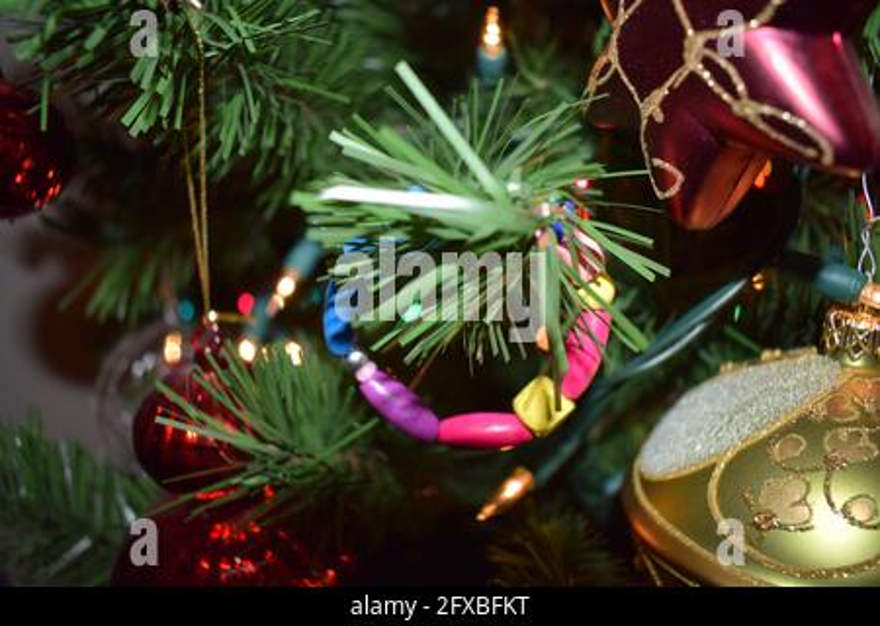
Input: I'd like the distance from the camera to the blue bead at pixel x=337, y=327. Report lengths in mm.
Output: 308 mm or so.
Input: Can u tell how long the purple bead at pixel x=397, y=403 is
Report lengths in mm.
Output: 22 mm, roughly.
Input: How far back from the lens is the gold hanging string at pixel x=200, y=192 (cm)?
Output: Around 36.5 cm.
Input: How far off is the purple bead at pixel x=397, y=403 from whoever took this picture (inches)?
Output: That's 12.3 in.
